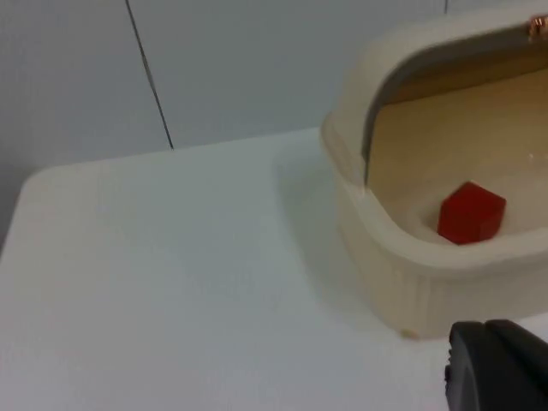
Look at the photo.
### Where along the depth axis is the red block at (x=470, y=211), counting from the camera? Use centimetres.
56.4 cm

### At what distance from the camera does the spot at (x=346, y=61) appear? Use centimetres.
71.0 cm

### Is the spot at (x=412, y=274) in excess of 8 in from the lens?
yes

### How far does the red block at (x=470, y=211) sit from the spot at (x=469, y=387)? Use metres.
0.493 m

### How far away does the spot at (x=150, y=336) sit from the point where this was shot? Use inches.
21.3 in

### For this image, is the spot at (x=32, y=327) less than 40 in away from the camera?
yes

